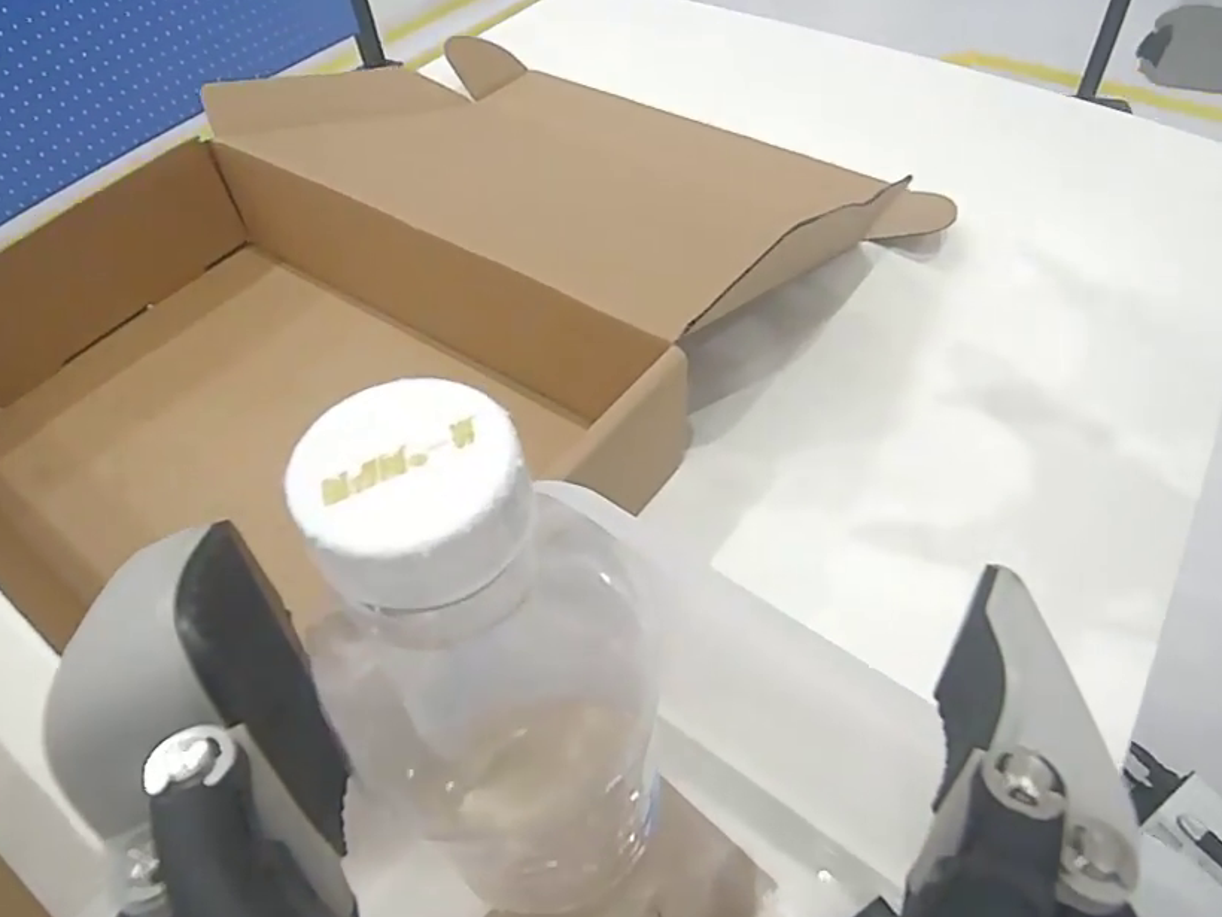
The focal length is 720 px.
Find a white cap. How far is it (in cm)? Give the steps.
Location: (409, 486)
Endpoints: (299, 529), (521, 462)
Size in the image = sqrt((521 - 299)^2 + (529 - 462)^2) = 232 px
Physical size: about 3.3 cm
Distance from the camera = focal length * physical size / size in the image = 720 * 3.3 / 232 = 10.2 cm
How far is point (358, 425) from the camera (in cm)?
11.0
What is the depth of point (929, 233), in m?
0.41
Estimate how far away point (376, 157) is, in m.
0.38
